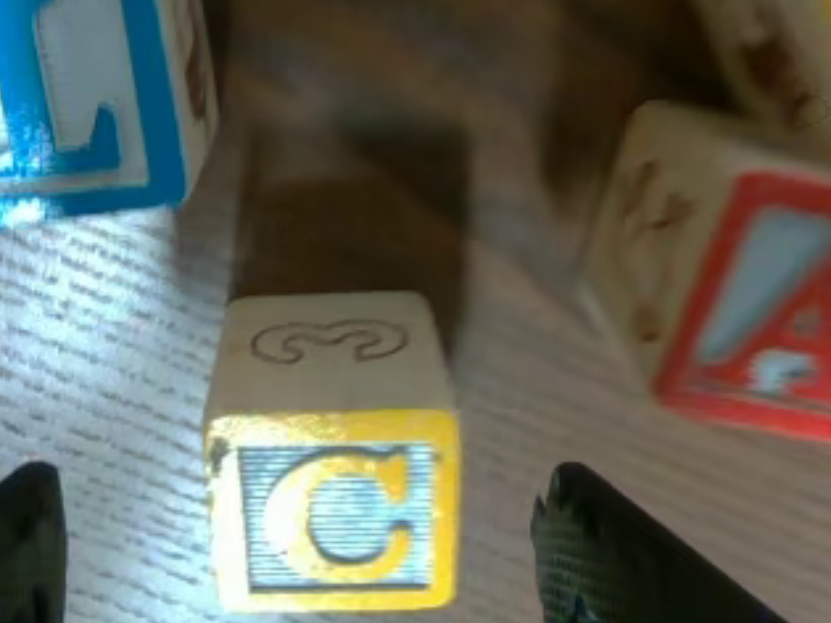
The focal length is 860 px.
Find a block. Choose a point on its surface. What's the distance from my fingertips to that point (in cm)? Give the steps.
Where the fingertips would meet: pixel (284, 512), depth ≈ 9.5 cm
Block: pixel (331, 415), depth ≈ 9.8 cm
Ahead = object depth - fingertip depth = 9.8 - 9.5 = 0.3 cm
Right of the fingertips ≈ 0.5 cm
Down from the fingertips ≈ -1.0 cm
Total distance = √(ahead² + right² + down²) = √(0.3² + 0.5² + (-1.0)²) = 1.2 cm
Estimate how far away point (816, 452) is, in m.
0.135
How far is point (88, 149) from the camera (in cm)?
8.6
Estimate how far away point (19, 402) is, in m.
0.133
